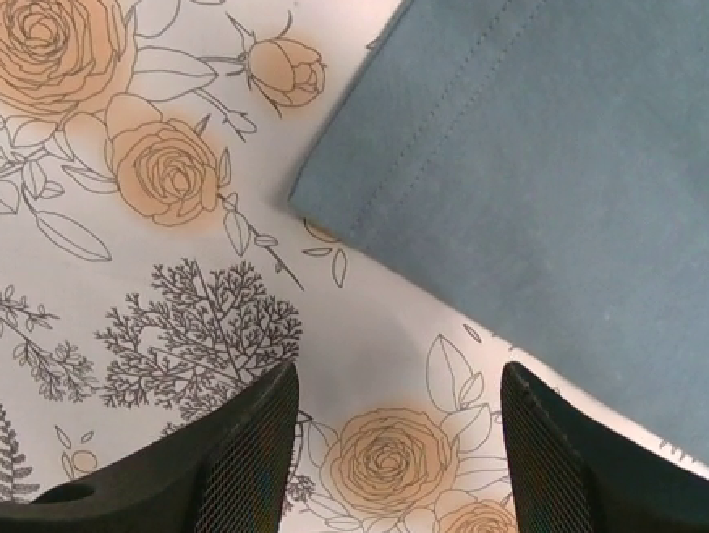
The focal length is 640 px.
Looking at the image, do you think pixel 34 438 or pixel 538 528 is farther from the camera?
pixel 34 438

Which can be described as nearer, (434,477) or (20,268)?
(20,268)

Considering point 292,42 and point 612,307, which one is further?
point 612,307

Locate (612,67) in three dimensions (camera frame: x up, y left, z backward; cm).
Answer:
(5.1, -6.7, -16.1)

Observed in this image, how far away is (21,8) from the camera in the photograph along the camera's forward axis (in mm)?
155

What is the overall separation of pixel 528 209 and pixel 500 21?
0.048 metres

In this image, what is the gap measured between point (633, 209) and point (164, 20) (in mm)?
130

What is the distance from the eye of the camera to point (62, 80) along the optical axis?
0.160 metres

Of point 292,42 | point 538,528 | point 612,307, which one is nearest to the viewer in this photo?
point 538,528

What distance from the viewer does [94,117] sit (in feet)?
0.532

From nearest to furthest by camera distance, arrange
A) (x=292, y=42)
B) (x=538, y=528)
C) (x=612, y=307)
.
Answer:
(x=538, y=528) → (x=292, y=42) → (x=612, y=307)

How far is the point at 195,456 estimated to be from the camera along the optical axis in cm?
9.0

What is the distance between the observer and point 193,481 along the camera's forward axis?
0.266 feet

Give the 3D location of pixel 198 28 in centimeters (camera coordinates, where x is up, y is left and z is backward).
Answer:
(5.7, 3.7, -15.7)

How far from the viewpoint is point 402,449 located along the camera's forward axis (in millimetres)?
192

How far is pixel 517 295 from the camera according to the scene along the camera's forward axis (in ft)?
0.584

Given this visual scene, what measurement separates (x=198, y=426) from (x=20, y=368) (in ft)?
0.335

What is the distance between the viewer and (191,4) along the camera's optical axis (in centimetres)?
15.5

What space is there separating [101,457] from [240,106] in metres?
0.110

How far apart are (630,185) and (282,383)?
0.109 m

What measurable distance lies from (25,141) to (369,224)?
0.288 ft

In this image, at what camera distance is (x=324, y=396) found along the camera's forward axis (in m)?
0.186

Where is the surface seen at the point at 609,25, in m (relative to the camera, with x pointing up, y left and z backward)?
(0.061, -0.064, -0.158)
